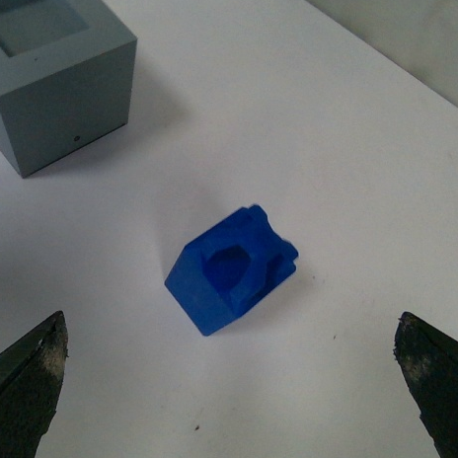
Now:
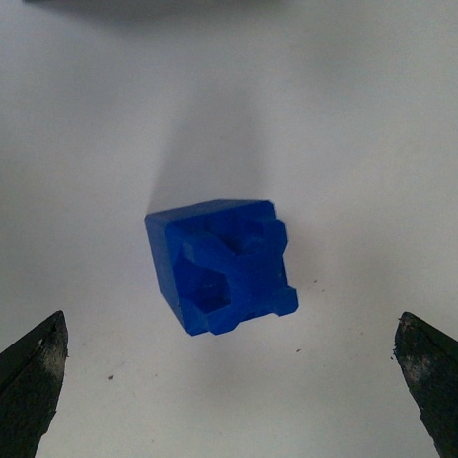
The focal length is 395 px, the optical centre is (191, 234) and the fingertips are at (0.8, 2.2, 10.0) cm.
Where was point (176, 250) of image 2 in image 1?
[199, 259]
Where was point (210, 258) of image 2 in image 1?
[225, 240]
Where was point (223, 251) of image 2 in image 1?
[232, 231]
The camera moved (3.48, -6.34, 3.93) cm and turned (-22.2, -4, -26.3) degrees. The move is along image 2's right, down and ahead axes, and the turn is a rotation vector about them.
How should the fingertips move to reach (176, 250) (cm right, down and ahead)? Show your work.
Match in image 1: (199, 259)
Lens distortion: small
Corrected for the turn = (199, 259) rotated by (22.2, 4, 26.3) degrees = (251, 114)
Disparity in y = 114 - 250 = -136 px
Pixels from centre = 114 - 234 = -120 px
Depth = (focal length * move down - pixels from centre * move ahead) / disparity = (395 * (-6.34) - (-120) * 3.93) / (-136) = (-2504.3 - (-471.6)) / (-136) = -2032.7 / (-136) = 14.9 cm
Right of the camera = (x - centre x) * depth / focal length = (176 - 191) * 14.9 / 395 = -0.6 cm
Down from the camera = (y - centre y) * depth / focal length = (250 - 234) * 14.9 / 395 = 0.6 cm
From the fingertips = (right, down, depth) - fingertips = (-0.6, 0.6, 14.9) - (0.8, 2.2, 10.0) = (-1.4, -1.6, 4.9) cm
Between the fingers? no
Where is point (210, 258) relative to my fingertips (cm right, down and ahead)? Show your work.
Match in image 1: (225, 240)
Lens distortion: small
Corrected for the turn = (225, 240) rotated by (22.2, 4, 26.3) degrees = (285, 108)
Disparity in y = 108 - 258 = -150 px
Pixels from centre = 108 - 234 = -126 px
Depth = (focal length * move down - pixels from centre * move ahead) / disparity = (395 * (-6.34) - (-126) * 3.93) / (-150) = (-2504.3 - (-495.18)) / (-150) = -2009.12 / (-150) = 13.4 cm
Right of the camera = (x - centre x) * depth / focal length = (210 - 191) * 13.4 / 395 = 0.6 cm
Down from the camera = (y - centre y) * depth / focal length = (258 - 234) * 13.4 / 395 = 0.8 cm
From the fingertips = (right, down, depth) - fingertips = (0.6, 0.8, 13.4) - (0.8, 2.2, 10.0) = (-0.2, -1.4, 3.4) cm
Between the fingers? no
